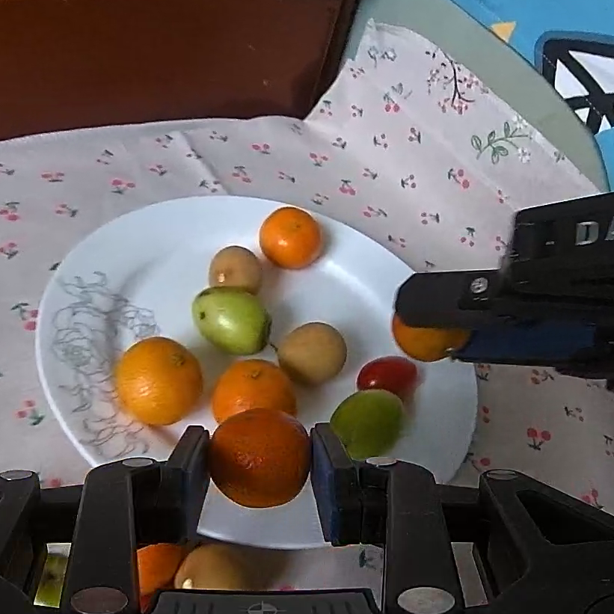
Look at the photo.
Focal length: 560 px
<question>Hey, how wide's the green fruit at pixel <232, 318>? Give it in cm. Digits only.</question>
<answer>3.5</answer>
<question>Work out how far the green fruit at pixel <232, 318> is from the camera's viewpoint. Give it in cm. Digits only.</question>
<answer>23.8</answer>
